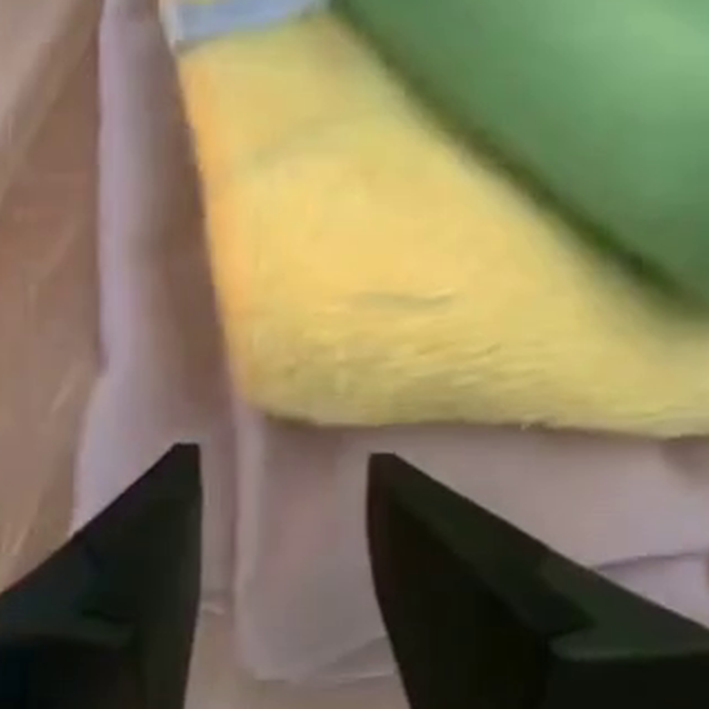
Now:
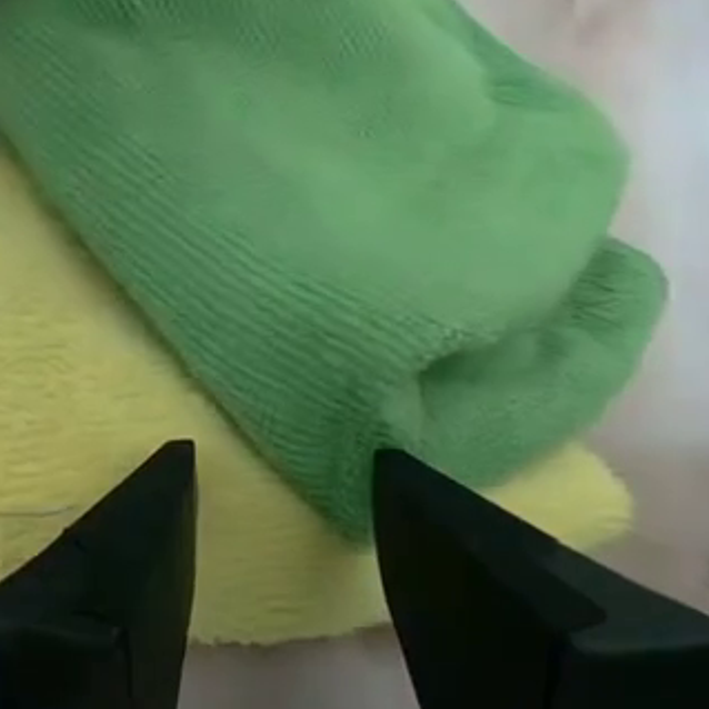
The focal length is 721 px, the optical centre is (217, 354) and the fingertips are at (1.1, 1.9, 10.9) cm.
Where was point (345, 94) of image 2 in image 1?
out of view
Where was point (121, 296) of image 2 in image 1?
[465, 132]
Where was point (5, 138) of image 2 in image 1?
out of view
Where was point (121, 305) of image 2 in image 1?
[471, 138]
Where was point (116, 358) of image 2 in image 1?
[472, 185]
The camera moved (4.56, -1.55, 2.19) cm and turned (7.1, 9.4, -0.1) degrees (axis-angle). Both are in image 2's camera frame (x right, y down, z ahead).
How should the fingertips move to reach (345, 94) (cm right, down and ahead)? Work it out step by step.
Match in image 1: out of view, so can't triangulate
Estimated depth ≈ 14.0 cm
Right of the camera = (x - centre x) · depth / focal length = (345 - 217) · 14.0 / 721 = 2.5 cm
Down from the camera = (y - centre y) · depth / focal length = (94 - 354) · 14.0 / 721 = -5.0 cm
Offset = (right, down, depth) - fingertips = (2.5, -5.0, 14.0) - (1.1, 1.9, 10.9) = (1.4, -6.9, 3.1) cm
If I closed now, would that point be between the fingertips? no
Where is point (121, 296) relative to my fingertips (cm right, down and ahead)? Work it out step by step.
Match in image 1: (465, 132)
Lens distortion: small
Corrected for the turn = (465, 132) rotated by (-7.1, -9.4, 0.1) degrees = (334, 234)
Parallax in x = 334 - 121 = 213 px
Pixels from centre = 334 - 217 = 117 px
Depth = (focal length · move right - pixels from centre · move ahead) / parallax = (721 · 4.56 - 117 · 2.19) / 213 = (3287.76 - 256.23) / 213 = 3031.53 / 213 = 14.2 cm
Right of the camera = (x - centre x) · depth / focal length = (121 - 217) · 14.2 / 721 = -1.9 cm
Down from the camera = (y - centre y) · depth / focal length = (296 - 354) · 14.2 / 721 = -1.1 cm
Offset = (right, down, depth) - fingertips = (-1.9, -1.1, 14.2) - (1.1, 1.9, 10.9) = (-3.0, -3.0, 3.3) cm
If I closed now, would that point be between the fingertips? no
